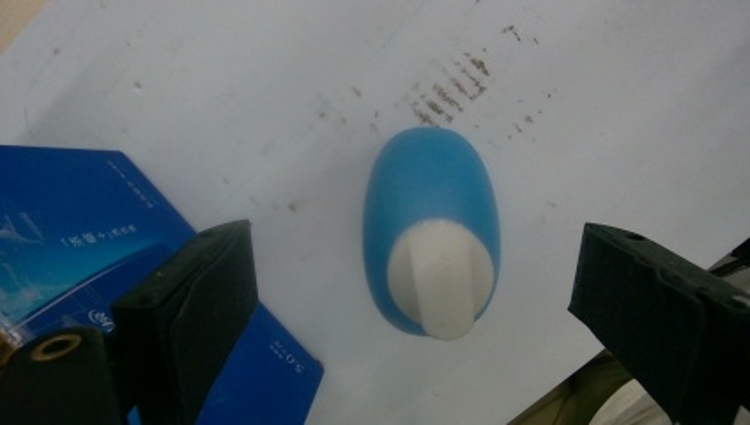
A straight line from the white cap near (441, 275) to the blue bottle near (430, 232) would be 0.6 in long.
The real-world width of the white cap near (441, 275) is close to 1.3 in.
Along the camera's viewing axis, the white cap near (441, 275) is 4.4 in out.
